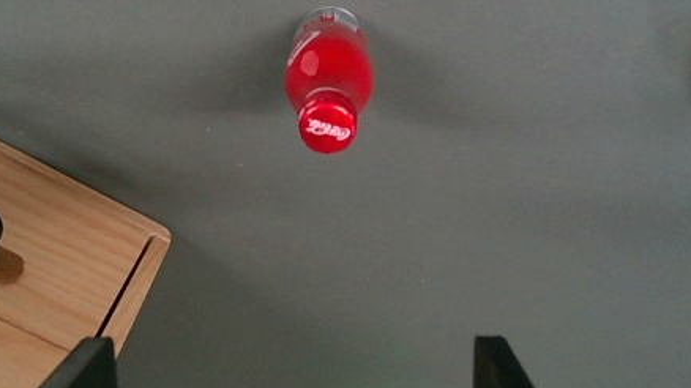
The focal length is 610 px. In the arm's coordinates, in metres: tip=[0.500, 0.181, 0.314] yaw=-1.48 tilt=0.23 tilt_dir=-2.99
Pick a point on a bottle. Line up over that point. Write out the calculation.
Bottle: pixel (330, 76)
Spot straight below the gripper: (301, 146)
Offset right in the picture ≈ 0.015 m
Offset up in the picture ≈ 0.023 m
Picture right, in the arm's axes = (cos(yaw), sin(yaw)) = (cos(-1.48), sin(-1.48)) = (0.091, -0.996)
Picture up, in the arm's axes = (-sin(yaw), cos(yaw)) = (0.996, 0.091)
Move = offset right · picture right + offset up · picture up = 0.015 · (0.091, -0.996) + 0.023 · (0.996, 0.091) = (0.024, -0.013) m
Target = tip + move = (0.500, 0.181) + (0.024, -0.013) = (0.524, 0.168) m
Length of the move = √(0.024² + (-0.013)²) = 0.027 m
Lined up to begin with (within 0.02 m)? 0.027 ≥ 0.02, so no
